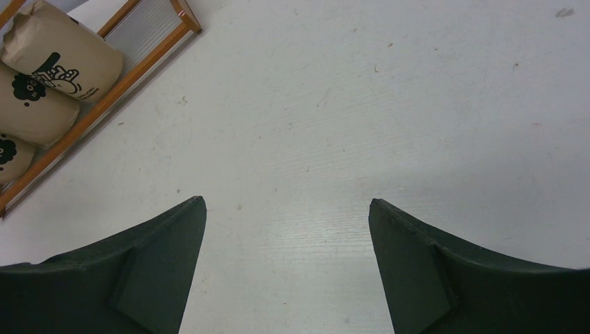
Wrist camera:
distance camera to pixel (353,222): 0.26 m
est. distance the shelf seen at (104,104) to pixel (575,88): 0.54 m
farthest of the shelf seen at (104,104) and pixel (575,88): the shelf seen at (104,104)
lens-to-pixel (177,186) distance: 0.36 m
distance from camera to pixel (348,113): 0.29 m
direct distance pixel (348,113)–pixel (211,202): 0.17 m
